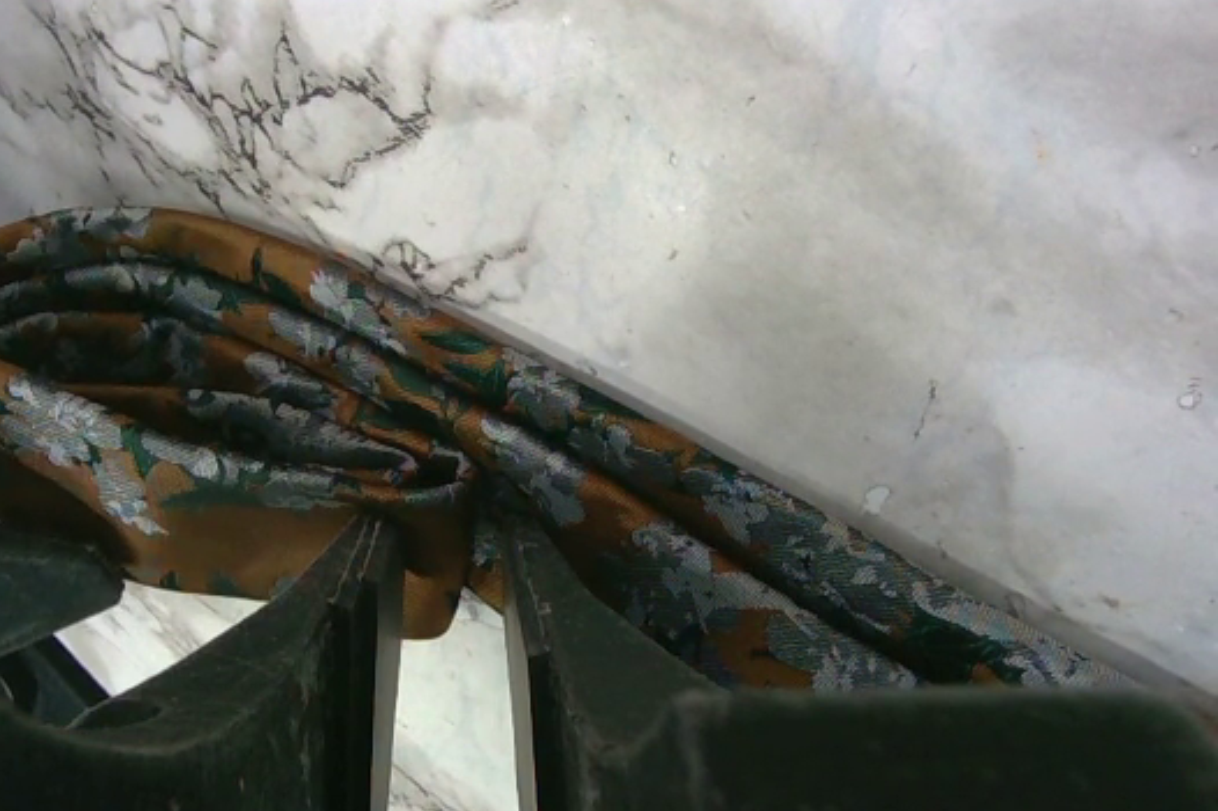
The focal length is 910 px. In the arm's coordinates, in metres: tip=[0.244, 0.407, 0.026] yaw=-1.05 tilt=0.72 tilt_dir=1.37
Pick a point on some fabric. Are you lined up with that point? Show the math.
Fabric: pixel (186, 392)
Spot straight below the gripper: (448, 535)
Gap right in the image ≈ -0.042 m
Gap up in the image ≈ 0.022 m
Image right, in the arm's axes = (cos(yaw), sin(yaw)) = (cos(-1.05), sin(-1.05)) = (0.498, -0.867)
Image up, in the arm's axes = (-sin(yaw), cos(yaw)) = (0.867, 0.498)
Move = gap right * image right + gap up * image up = -0.042 * (0.498, -0.867) + 0.022 * (0.867, 0.498) = (-0.002, 0.047) m
Target = tip + move = (0.244, 0.407) + (-0.002, 0.047) = (0.242, 0.454) m
Distance to move = sqrt((-0.002)^2 + 0.047^2) = 0.047 m
Lined up (within 0.02 m)? 0.047 >= 0.02, so no
